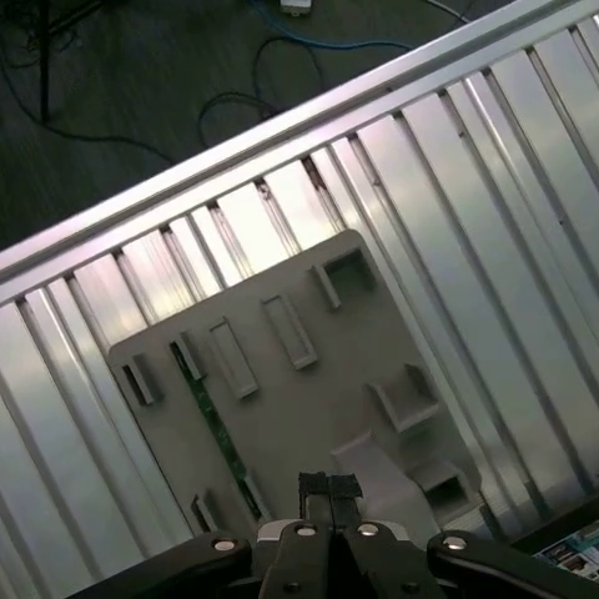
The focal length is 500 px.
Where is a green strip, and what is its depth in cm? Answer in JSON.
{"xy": [202, 398], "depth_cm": 34.3}
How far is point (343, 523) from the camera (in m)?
0.13
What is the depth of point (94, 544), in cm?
35.8
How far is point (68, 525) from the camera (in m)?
0.36
